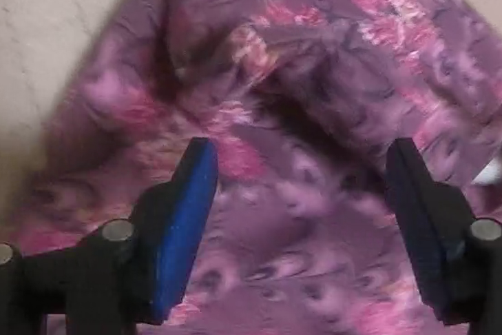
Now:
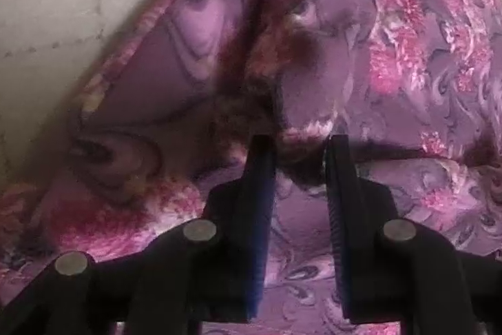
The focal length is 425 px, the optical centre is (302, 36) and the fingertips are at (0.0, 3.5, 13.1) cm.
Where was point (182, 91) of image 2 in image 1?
[101, 142]
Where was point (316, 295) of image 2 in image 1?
[286, 292]
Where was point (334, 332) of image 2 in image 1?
[317, 325]
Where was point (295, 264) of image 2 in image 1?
[253, 266]
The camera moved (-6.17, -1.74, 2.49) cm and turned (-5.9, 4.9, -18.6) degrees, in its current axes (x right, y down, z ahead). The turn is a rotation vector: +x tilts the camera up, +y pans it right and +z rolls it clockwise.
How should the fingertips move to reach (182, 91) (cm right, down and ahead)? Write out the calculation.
In image 1: (101, 142)
Lens distortion: too large to triangulate
Depth by eye ≈ 11.4 cm
Right of the camera = (x − centre x) × depth / focal length = (182 − 302) × 11.4 / 425 = -3.2 cm
Down from the camera = (y − centre y) × depth / focal length = (91 − 36) × 11.4 / 425 = 1.5 cm
From the fingertips = (right, down, depth) − fingertips = (-3.2, 1.5, 11.4) − (0.0, 3.5, 13.1) = (-3.2, -2.0, -1.7) cm
Would closing now pinch that exact spot? no
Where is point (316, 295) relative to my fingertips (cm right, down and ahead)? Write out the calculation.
In image 1: (286, 292)
Lens distortion: too large to triangulate
Depth by eye ≈ 14.9 cm
Right of the camera ≈ 0.6 cm
Down from the camera ≈ 10.5 cm
From the fingertips = (right, down, depth) − fingertips = (0.6, 10.5, 14.9) − (0.0, 3.5, 13.1) = (0.6, 7.0, 1.8) cm
Would closing now pinch that exact spot? no
